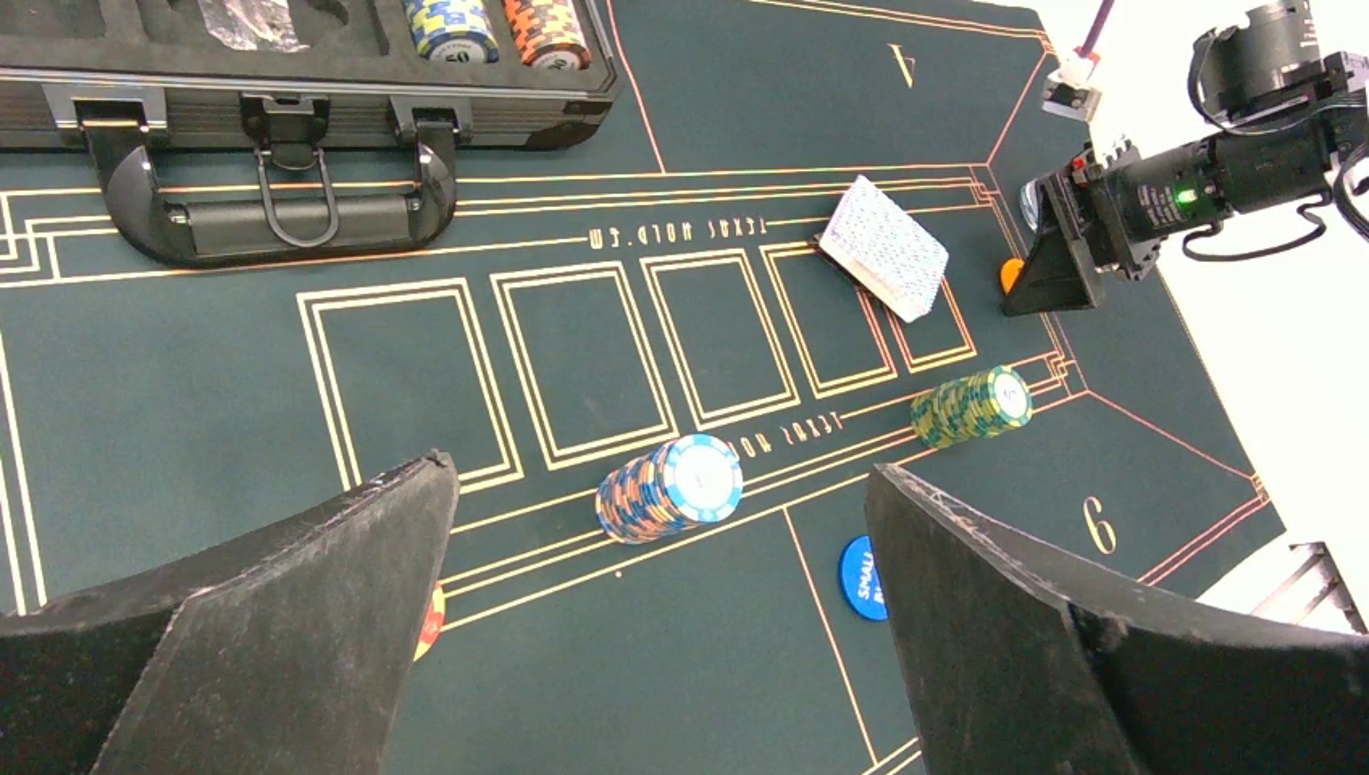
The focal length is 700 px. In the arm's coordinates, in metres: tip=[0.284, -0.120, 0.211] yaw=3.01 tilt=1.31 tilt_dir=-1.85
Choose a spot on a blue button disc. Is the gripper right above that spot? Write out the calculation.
Blue button disc: at (862, 590)
Going straight down, the gripper lands at: (460, 578)
Error right in the image ≈ 0.229 m
Error up in the image ≈ 0.008 m
Image right, in the arm's axes = (cos(yaw), sin(yaw)) = (cos(3.01), sin(3.01)) = (-0.991, 0.131)
Image up, in the arm's axes = (-sin(yaw), cos(yaw)) = (-0.131, -0.991)
Move = error right · image right + error up · image up = 0.229 · (-0.991, 0.131) + 0.008 · (-0.131, -0.991) = (-0.228, 0.022) m
New position = tip + move = (0.284, -0.120) + (-0.228, 0.022) = (0.056, -0.098) m
Length of the move = √((-0.228)² + 0.022²) = 0.229 m
Lined up (within 0.02 m)? 0.229 ≥ 0.02, so no
